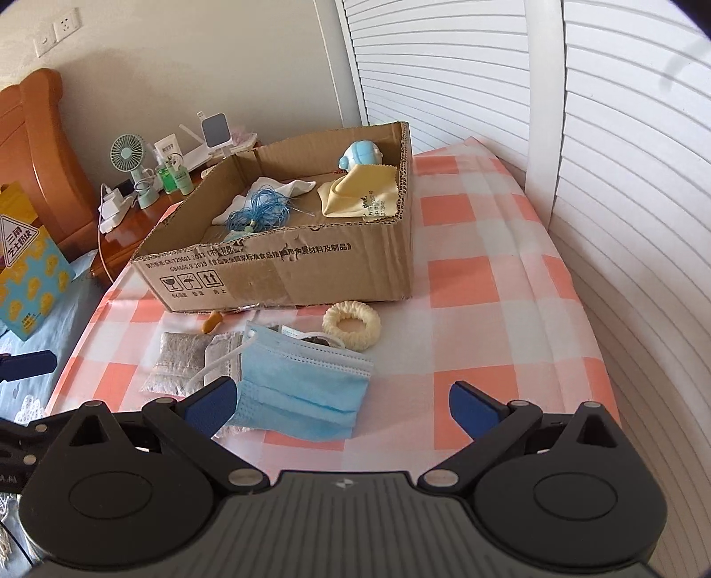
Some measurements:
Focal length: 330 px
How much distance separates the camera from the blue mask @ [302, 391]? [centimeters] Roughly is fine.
18
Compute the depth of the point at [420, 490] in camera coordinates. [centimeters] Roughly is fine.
5
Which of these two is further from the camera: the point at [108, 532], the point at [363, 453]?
point at [363, 453]
